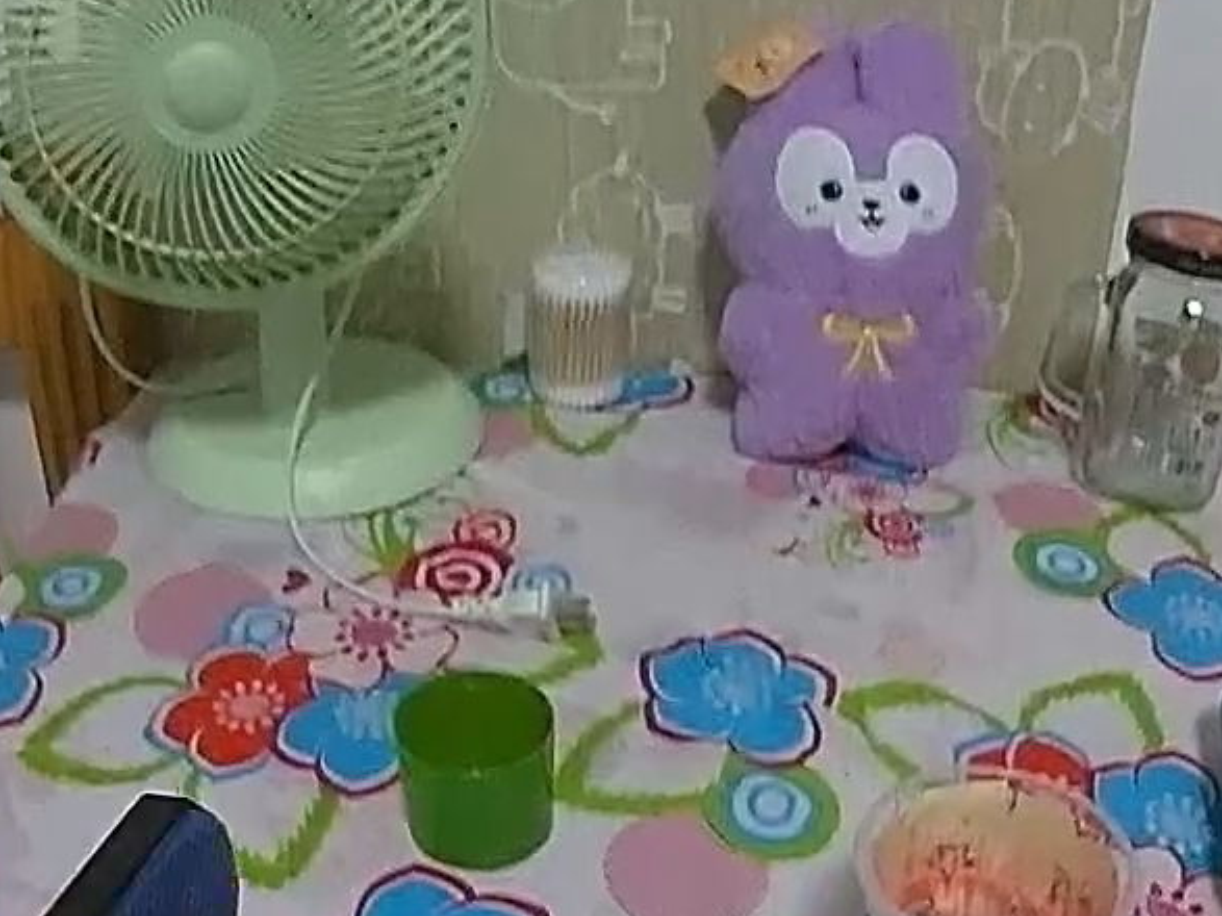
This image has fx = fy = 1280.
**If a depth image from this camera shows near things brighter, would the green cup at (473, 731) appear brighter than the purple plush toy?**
yes

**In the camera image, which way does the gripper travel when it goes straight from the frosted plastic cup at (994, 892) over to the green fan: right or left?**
left

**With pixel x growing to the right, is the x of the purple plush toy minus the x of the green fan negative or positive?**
positive

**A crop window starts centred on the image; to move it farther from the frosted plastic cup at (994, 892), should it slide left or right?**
left

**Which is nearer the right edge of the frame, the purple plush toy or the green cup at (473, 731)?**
the purple plush toy

